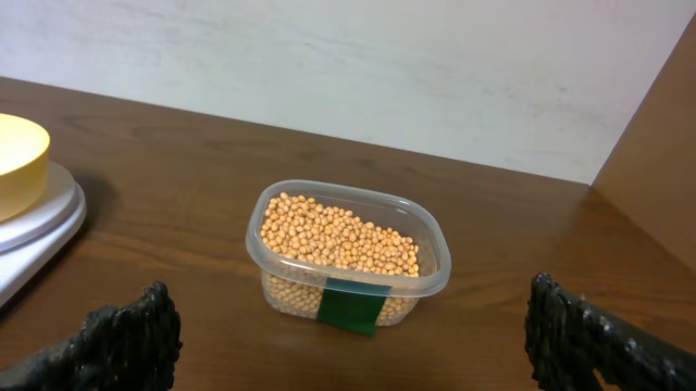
### If the image were cropped to keep only x < width / 2, would the part of the white scale at (39, 229) be cut out?
(A) no
(B) yes
(A)

### Sliding the pale yellow bowl at (25, 140) straight sideways out of the frame, which way is the shorter trip, right or left?
(A) right
(B) left
(B)

